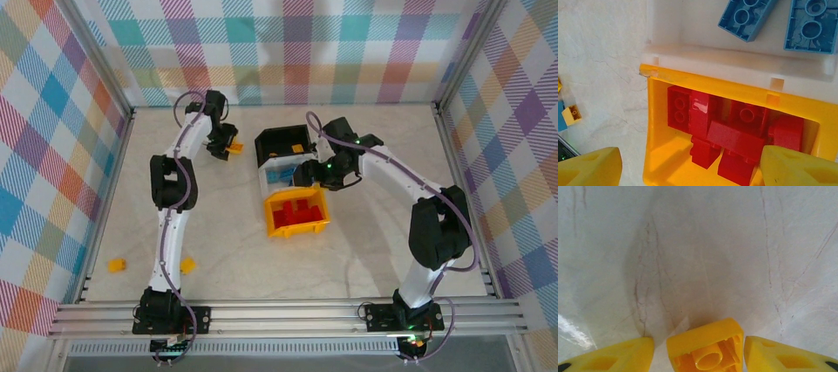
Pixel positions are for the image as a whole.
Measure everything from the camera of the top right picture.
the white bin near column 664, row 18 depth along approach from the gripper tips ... 5.7 in
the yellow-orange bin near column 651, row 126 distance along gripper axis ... 4.5 in
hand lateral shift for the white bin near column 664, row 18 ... left: 1.0 in
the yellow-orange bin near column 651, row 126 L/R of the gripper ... left
